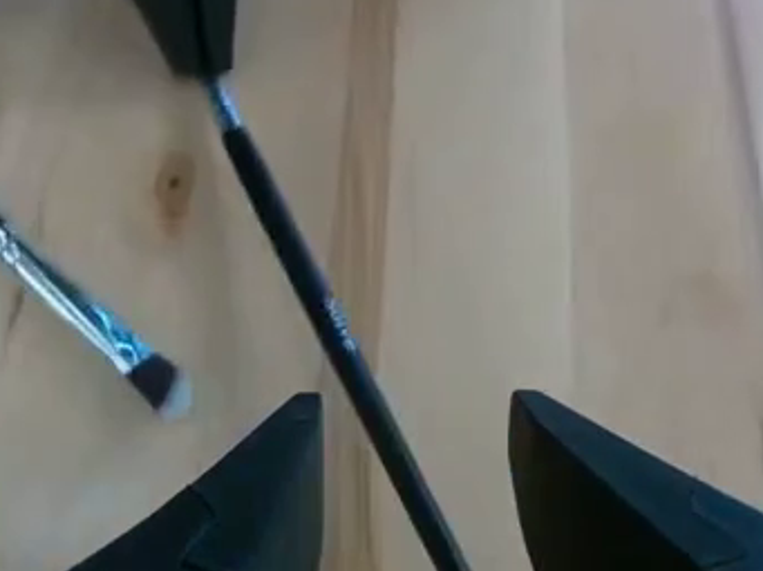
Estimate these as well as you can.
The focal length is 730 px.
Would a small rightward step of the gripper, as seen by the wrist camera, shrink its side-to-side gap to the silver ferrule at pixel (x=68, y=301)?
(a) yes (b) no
b
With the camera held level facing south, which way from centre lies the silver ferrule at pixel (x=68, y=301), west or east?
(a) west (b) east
b
